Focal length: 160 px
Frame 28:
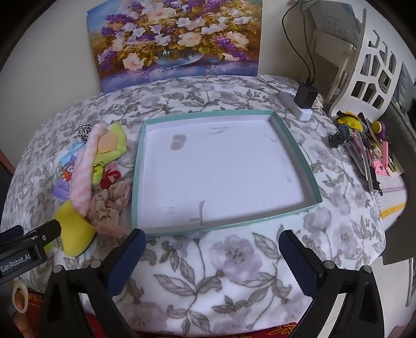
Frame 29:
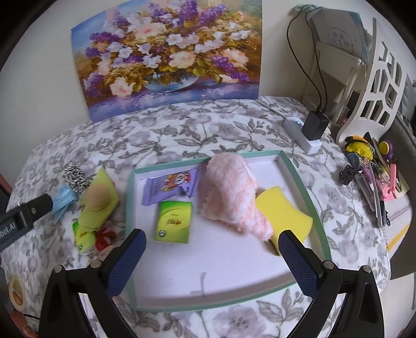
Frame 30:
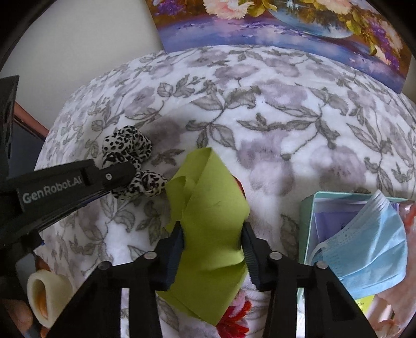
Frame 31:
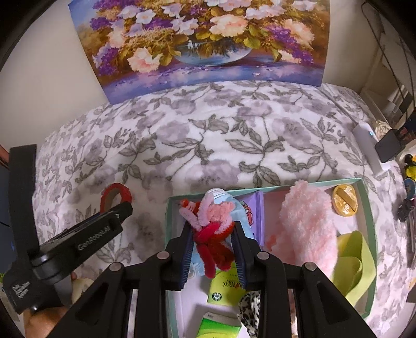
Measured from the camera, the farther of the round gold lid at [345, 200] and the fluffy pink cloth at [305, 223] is the round gold lid.
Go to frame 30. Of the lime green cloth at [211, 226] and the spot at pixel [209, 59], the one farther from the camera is the spot at pixel [209, 59].
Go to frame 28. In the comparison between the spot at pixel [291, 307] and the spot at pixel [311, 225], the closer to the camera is the spot at pixel [291, 307].
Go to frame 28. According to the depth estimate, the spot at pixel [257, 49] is 40.2 cm from the camera.
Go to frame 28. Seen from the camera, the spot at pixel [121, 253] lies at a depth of 7.3 cm.
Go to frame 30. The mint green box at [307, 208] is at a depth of 10.4 cm.
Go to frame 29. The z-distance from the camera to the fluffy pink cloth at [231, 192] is 19.2 cm.
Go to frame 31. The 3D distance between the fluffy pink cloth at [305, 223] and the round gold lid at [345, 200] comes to 11.4 cm.
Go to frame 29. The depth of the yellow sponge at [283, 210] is 21.9 cm.
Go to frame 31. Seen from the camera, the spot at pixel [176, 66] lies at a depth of 29.6 cm.
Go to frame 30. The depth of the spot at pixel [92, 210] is 17.4 cm.
